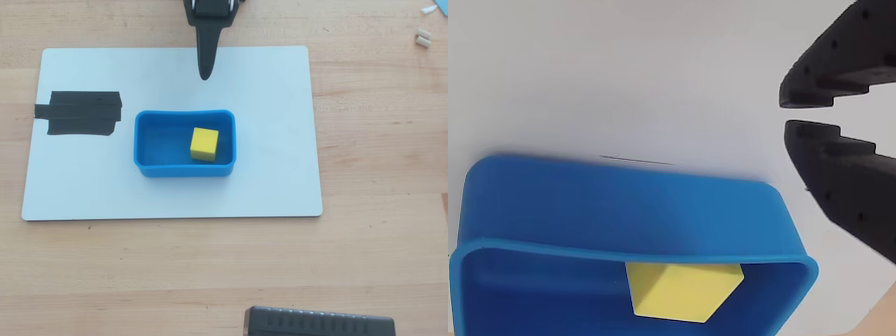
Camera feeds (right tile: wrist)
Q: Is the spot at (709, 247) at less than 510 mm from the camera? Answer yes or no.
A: Yes
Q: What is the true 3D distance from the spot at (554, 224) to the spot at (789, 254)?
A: 178 mm
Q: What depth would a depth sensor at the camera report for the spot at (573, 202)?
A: 249 mm
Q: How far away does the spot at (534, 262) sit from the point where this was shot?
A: 336 mm
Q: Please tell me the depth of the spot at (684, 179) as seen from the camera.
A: 299 mm
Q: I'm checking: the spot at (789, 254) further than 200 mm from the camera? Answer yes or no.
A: Yes
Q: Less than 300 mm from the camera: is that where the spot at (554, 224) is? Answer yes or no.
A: Yes
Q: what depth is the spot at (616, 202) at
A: 260 mm
